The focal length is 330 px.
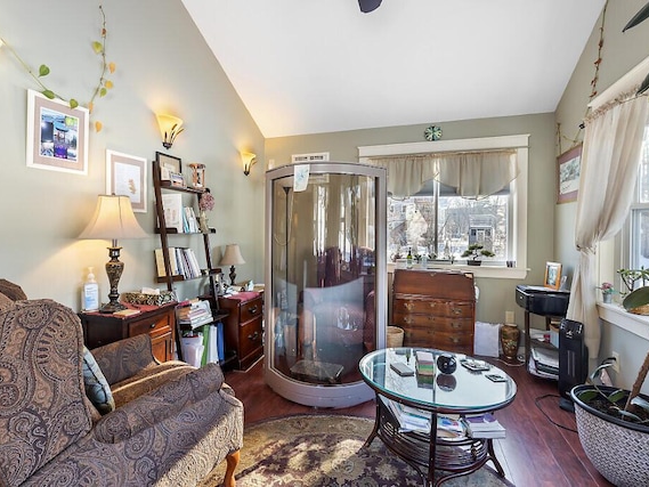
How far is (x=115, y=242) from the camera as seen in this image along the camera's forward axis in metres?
2.20

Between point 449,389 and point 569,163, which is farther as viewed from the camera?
point 569,163

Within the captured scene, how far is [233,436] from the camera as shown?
1532mm

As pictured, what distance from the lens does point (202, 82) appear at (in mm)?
3282

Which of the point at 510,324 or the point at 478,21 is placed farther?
the point at 510,324

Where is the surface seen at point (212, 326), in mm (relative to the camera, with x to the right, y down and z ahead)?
(-984, 730, 2865)

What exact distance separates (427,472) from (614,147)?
240 centimetres

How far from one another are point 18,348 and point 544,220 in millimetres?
4193

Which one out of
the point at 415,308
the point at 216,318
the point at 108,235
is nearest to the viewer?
the point at 108,235

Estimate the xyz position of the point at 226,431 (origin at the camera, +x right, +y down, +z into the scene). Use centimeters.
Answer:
(-45, 85, 148)

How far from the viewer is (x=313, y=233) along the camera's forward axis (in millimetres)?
2618

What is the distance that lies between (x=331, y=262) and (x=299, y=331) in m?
0.61

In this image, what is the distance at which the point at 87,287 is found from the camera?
2.11 metres

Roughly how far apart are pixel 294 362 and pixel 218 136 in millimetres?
2465

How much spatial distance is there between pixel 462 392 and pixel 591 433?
0.72 metres

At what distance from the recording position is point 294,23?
3.05 m

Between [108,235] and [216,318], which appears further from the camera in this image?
[216,318]

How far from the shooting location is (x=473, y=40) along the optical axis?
299 centimetres

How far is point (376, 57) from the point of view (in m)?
3.26

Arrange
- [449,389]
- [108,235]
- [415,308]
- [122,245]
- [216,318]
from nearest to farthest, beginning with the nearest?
[449,389] < [108,235] < [122,245] < [216,318] < [415,308]

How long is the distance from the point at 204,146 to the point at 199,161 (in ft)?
0.61

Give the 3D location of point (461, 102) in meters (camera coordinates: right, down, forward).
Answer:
(1.47, -1.52, 3.59)

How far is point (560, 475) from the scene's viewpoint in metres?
1.78
